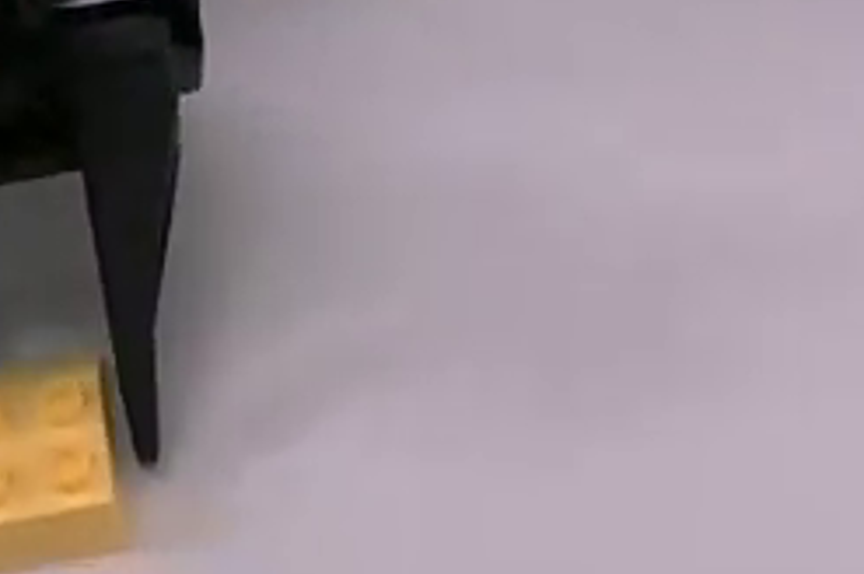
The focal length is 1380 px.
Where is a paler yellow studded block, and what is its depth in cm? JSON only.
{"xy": [33, 498], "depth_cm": 26.6}
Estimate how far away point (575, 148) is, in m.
0.348
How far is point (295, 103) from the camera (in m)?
0.358
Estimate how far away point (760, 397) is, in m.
0.301
